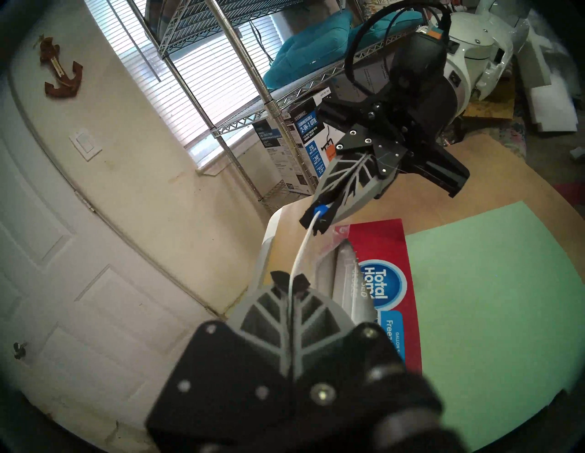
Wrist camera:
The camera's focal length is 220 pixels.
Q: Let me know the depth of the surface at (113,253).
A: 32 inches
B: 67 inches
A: A
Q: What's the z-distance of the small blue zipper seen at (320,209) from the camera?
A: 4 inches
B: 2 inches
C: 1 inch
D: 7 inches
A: D
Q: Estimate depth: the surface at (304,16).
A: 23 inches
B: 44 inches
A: B
